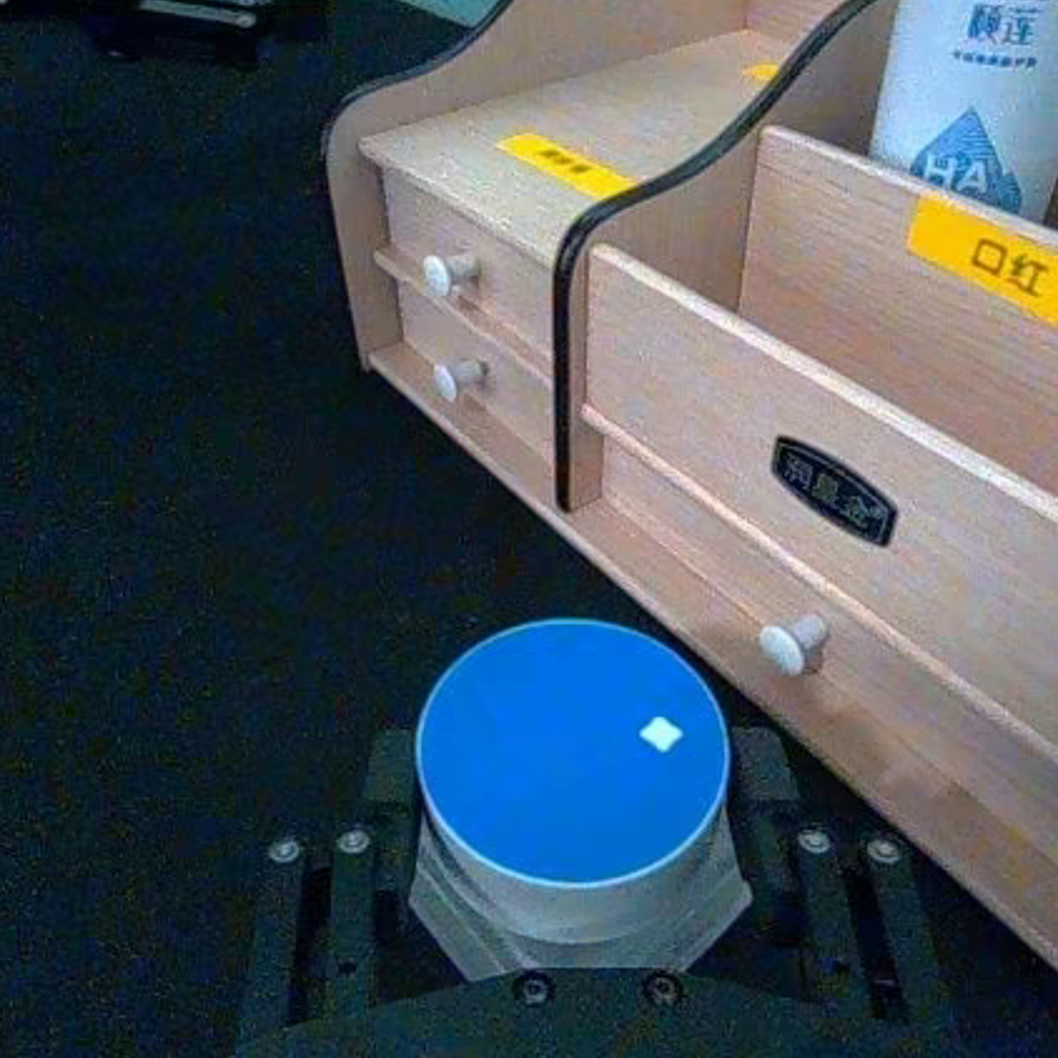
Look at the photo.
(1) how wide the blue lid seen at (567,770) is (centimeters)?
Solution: ~4.7 cm
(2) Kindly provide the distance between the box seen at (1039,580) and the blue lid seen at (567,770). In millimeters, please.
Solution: ~86 mm
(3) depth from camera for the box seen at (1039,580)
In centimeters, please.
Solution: ~16.6 cm
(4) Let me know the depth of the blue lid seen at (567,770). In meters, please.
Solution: ~0.148 m
